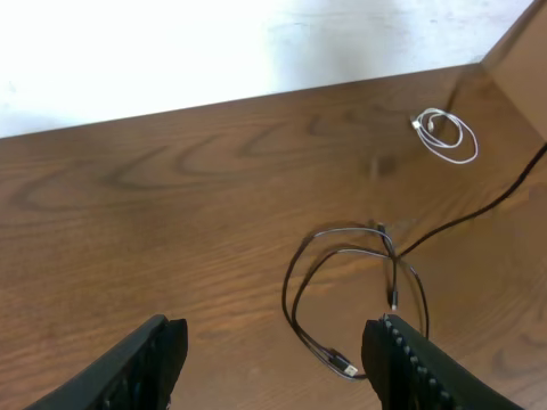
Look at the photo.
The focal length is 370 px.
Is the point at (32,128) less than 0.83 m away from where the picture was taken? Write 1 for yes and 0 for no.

1

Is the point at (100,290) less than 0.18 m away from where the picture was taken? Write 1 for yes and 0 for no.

0

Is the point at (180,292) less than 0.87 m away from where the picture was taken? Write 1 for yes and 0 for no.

1

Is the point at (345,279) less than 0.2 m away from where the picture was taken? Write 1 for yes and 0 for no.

0

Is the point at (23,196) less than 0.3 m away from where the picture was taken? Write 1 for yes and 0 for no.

0

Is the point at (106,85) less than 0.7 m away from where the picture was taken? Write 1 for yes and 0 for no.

1

